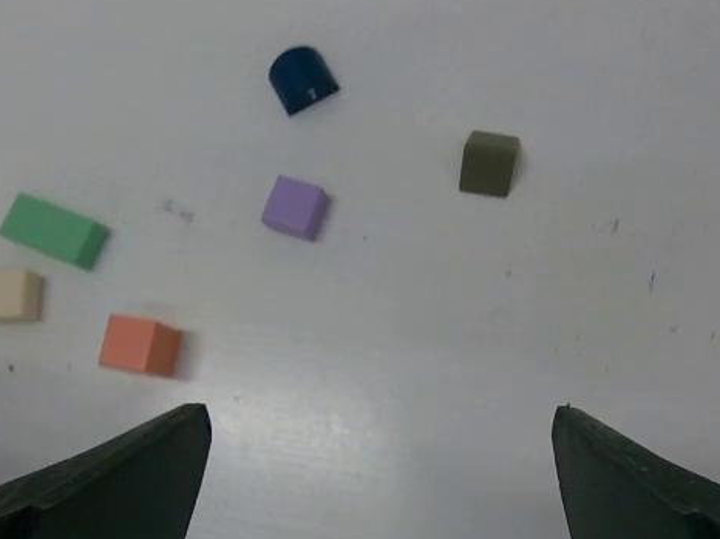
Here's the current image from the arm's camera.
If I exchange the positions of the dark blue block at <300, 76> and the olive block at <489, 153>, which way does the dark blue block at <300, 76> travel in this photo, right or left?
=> right
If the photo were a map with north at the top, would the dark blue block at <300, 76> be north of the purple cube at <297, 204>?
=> yes
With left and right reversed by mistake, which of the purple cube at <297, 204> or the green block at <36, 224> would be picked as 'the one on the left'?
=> the purple cube
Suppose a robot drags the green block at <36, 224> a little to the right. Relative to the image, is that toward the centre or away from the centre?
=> toward the centre
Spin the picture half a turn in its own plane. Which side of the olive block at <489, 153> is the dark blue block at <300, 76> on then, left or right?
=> right
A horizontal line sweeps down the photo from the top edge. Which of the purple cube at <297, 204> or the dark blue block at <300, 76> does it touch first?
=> the dark blue block
